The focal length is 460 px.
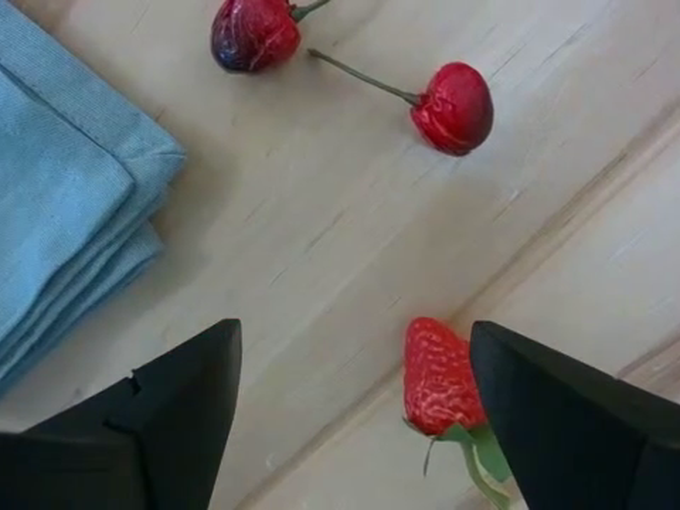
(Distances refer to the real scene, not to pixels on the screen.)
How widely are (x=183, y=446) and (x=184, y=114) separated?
0.095 metres

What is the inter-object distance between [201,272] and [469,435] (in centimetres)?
9.3

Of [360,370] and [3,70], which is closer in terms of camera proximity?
[3,70]

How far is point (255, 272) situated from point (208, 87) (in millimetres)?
57

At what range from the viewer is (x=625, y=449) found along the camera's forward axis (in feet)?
0.204

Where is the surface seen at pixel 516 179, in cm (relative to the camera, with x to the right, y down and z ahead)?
(5.1, -2.2, 13.7)

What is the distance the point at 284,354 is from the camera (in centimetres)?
15.3

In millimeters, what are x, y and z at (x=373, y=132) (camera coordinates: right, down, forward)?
(9, -35, 132)

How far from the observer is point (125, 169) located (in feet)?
0.399

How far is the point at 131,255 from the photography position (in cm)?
13.1

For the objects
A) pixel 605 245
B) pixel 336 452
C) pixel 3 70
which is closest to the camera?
pixel 3 70

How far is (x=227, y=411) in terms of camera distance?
9.3 centimetres

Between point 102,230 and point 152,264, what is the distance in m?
0.020

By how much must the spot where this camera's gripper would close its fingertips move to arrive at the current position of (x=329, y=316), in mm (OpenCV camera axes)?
(-8, 0, 39)

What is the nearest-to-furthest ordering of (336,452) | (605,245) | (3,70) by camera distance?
(3,70)
(605,245)
(336,452)

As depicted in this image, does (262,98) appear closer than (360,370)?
Yes

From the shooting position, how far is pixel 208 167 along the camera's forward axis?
13.4 cm

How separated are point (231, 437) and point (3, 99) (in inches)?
5.01

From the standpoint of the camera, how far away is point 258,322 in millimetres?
150

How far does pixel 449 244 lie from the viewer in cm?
14.2

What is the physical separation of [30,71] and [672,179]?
18.2 cm

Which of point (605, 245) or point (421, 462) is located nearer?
point (605, 245)

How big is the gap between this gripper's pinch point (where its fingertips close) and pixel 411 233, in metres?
0.045

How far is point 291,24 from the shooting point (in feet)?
0.369

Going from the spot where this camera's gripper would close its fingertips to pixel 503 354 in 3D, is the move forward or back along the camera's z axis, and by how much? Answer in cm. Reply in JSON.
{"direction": "back", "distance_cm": 1.8}

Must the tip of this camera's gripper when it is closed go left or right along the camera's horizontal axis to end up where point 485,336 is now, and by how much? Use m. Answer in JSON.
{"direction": "right", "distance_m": 0.027}

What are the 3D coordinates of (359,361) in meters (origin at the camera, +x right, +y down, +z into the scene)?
(0.006, 0.036, 0.154)
